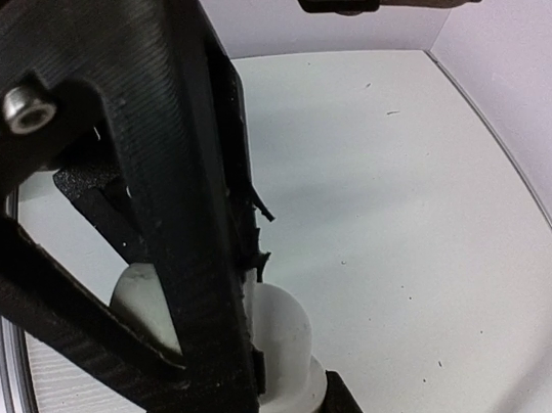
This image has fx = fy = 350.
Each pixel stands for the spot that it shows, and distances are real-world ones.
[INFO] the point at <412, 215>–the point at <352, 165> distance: 10 cm
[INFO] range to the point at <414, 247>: 38 cm
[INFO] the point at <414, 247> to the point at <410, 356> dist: 12 cm
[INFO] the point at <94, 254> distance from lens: 32 cm
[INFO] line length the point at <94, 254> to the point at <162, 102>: 34 cm
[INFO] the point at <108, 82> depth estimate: 3 cm
